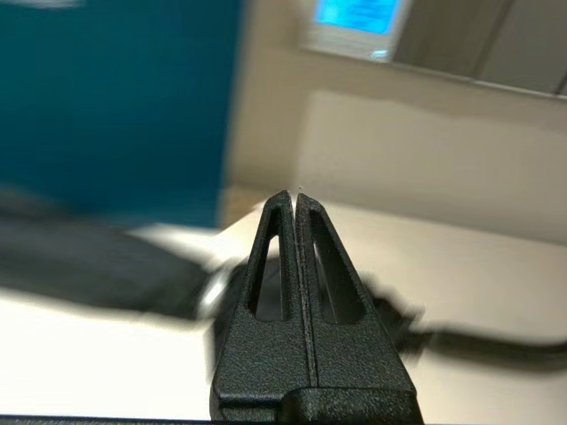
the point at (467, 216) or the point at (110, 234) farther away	The point at (467, 216)
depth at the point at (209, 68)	305 mm
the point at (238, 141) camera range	468 mm
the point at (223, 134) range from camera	341 mm
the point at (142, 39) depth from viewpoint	290 mm
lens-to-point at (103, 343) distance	282 mm
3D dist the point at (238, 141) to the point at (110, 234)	194 mm
